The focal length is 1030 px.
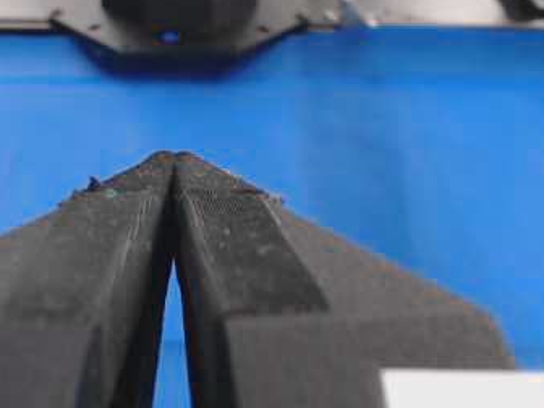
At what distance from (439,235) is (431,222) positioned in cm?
1.2

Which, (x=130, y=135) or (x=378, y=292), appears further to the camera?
(x=130, y=135)

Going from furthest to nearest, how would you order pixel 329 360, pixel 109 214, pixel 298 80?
pixel 298 80 > pixel 109 214 > pixel 329 360

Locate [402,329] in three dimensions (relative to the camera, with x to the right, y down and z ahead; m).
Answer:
(0.011, 0.011, 0.091)

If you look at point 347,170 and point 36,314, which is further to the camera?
point 347,170

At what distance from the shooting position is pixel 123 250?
11.5cm

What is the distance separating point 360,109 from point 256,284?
1.880ft

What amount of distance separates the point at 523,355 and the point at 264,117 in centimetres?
23.2

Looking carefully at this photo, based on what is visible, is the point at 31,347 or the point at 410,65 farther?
the point at 410,65

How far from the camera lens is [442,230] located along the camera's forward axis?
1.884ft

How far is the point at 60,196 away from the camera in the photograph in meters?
0.570

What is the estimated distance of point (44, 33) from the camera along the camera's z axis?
70.3cm

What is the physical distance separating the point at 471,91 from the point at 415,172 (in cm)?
10.9

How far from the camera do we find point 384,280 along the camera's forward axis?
0.340 feet

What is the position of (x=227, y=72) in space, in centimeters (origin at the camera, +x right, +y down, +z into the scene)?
(-3.0, -8.9, 69.1)

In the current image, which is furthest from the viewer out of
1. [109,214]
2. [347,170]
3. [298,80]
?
[298,80]

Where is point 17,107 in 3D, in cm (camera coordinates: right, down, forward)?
(-16.1, -6.1, 64.0)

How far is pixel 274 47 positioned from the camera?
704mm

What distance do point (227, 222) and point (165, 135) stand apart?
0.509m

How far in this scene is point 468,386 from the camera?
8.2cm

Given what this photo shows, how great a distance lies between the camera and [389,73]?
0.706 meters

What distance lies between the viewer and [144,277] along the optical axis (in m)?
0.134

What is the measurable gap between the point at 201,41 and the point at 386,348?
1.999 feet
